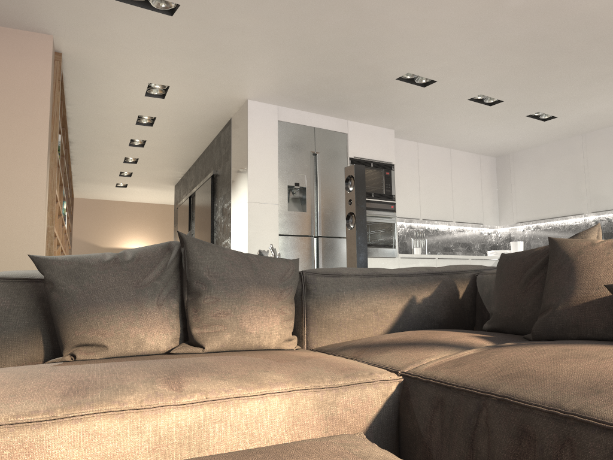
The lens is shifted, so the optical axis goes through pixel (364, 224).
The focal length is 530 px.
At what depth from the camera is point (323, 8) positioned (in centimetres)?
357

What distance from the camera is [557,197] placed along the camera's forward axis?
7.01m

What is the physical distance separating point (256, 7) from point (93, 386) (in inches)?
119

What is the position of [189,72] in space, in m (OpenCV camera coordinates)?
(-1.52, -1.32, 4.57)

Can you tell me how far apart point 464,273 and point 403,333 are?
2.12ft

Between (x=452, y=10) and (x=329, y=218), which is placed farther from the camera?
(x=329, y=218)

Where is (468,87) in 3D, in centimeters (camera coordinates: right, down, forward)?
(100, -132, 508)

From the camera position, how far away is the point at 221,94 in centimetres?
508

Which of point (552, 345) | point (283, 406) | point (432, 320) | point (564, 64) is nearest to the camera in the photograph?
point (283, 406)

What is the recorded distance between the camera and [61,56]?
4.11 meters

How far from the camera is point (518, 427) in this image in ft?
3.19

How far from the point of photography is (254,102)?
5.28m

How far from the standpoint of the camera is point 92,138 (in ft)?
21.0

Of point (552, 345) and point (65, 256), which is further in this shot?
point (65, 256)

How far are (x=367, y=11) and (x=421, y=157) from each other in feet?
11.3

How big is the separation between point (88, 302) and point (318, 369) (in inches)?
28.0

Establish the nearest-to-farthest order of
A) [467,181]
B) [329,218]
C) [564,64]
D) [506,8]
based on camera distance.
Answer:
1. [506,8]
2. [564,64]
3. [329,218]
4. [467,181]

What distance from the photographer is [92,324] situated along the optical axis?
149 centimetres

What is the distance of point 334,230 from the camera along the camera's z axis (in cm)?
568

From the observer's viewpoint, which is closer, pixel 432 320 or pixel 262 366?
pixel 262 366

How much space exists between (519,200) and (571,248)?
602 cm

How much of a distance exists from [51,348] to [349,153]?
456 cm

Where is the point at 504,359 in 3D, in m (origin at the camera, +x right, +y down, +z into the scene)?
(0.33, 0.32, 1.25)
